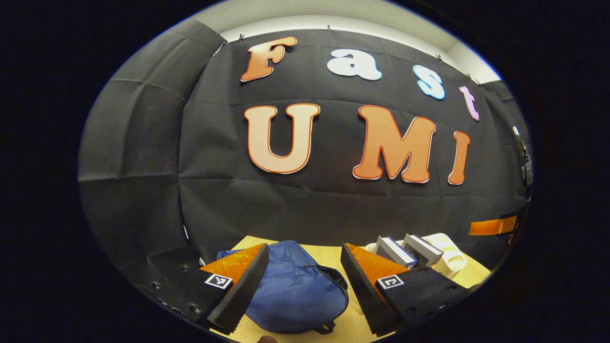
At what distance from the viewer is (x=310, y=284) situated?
332 mm

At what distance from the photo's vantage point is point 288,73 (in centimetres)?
54.3

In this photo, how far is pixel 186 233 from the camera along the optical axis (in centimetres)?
50.9

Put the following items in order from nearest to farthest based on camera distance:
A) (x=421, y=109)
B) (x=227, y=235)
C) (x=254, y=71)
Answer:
(x=421, y=109) < (x=254, y=71) < (x=227, y=235)

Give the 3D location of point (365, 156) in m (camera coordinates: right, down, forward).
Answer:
(0.235, -0.078, 0.551)

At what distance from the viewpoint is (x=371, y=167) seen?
553 mm

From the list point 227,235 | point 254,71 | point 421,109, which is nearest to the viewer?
point 421,109

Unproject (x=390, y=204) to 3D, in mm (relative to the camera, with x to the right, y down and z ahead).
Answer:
(385, 152, 595)

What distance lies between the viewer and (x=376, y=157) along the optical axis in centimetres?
54.4

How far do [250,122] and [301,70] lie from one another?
356 millimetres

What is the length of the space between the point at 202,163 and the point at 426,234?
127.3 cm

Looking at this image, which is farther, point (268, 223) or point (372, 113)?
point (268, 223)

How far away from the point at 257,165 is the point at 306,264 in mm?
480

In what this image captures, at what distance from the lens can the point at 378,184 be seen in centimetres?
57.4

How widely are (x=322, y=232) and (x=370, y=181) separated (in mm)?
340

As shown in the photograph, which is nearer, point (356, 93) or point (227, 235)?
point (356, 93)

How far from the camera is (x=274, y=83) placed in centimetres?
55.9

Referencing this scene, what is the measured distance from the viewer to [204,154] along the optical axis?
1.850 ft

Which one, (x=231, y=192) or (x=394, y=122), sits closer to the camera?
(x=394, y=122)

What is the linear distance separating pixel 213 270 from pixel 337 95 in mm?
665

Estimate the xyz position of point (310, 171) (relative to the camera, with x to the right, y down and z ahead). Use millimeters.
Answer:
(27, -13, 593)

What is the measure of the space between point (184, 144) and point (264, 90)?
445 mm

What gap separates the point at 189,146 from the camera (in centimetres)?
51.5
